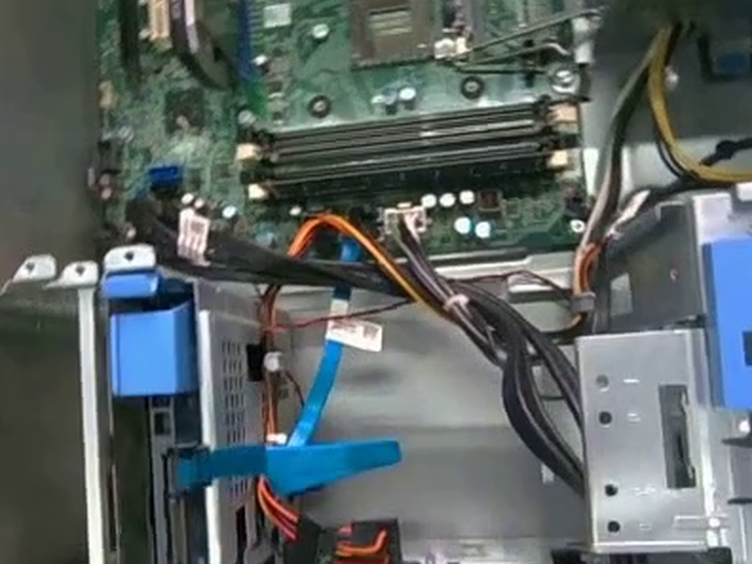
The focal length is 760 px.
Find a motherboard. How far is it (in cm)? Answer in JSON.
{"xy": [333, 37], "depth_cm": 38.5}
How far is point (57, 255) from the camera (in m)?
0.35
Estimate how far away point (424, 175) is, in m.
0.35
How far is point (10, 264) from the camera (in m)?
0.30
